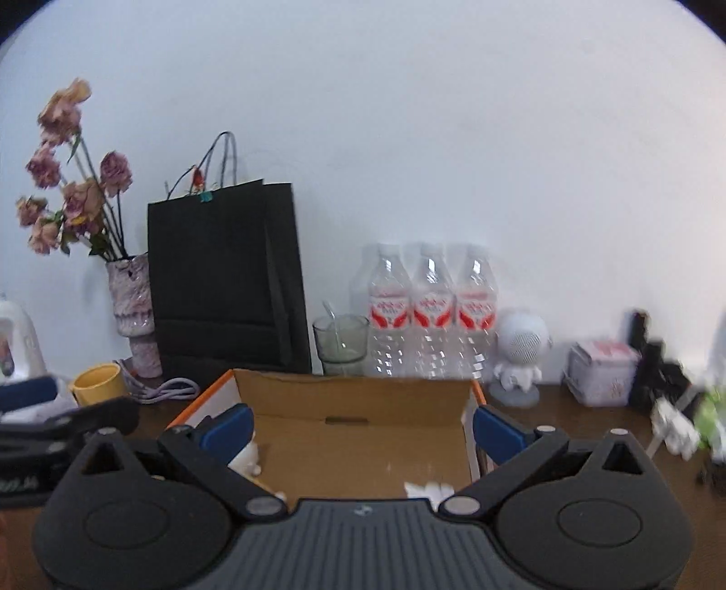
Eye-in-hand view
The spot at pixel <385, 231> is how far from the camera? I need it in inches. Answer: approximately 19.6 inches
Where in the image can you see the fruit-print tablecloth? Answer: not in this picture
Estimate the distance from the camera to the spot at pixel <361, 119>. I need it in inches. Answer: approximately 17.5 inches
Any brown table in view? (yes/no) Answer: yes
